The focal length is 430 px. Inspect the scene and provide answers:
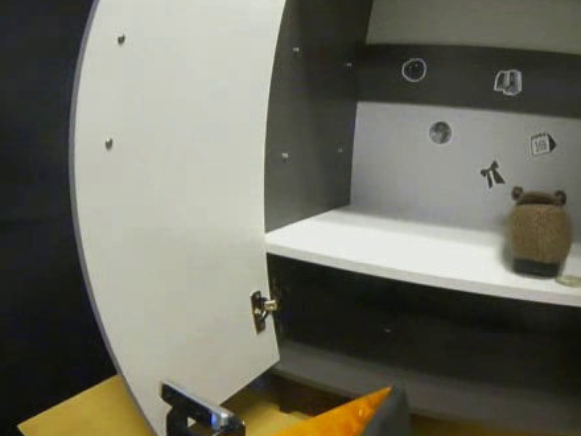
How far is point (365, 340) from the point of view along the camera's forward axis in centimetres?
62.6

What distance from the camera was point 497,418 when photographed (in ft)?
1.31

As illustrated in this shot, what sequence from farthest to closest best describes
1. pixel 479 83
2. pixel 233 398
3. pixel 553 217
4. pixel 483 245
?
pixel 233 398
pixel 479 83
pixel 483 245
pixel 553 217

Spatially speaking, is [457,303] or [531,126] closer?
[531,126]

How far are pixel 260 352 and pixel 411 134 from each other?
0.47 m

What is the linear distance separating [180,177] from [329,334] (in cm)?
37.1

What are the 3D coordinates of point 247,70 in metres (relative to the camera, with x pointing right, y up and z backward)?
(-0.068, 0.193, -0.489)

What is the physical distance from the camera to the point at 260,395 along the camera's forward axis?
0.69 m

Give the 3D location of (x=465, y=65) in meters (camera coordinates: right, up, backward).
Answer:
(0.268, 0.290, -0.611)

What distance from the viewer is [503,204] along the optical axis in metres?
0.62

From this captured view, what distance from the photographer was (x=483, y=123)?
2.017 feet

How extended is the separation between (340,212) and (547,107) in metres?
0.40

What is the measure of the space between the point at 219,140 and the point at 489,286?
35.4 cm

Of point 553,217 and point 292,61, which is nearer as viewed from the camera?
point 553,217

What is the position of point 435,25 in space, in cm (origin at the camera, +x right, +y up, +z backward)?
(21.5, 37.6, -62.8)

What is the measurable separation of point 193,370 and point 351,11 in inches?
25.45

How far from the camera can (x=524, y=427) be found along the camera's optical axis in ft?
1.22

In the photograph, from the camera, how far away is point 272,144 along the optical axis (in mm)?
570

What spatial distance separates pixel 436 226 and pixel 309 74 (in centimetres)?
33.3

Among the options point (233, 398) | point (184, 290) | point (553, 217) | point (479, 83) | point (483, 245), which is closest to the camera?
point (553, 217)

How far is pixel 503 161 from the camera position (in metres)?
0.61

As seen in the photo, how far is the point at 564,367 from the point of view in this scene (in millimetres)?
462

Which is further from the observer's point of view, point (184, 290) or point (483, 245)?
point (483, 245)
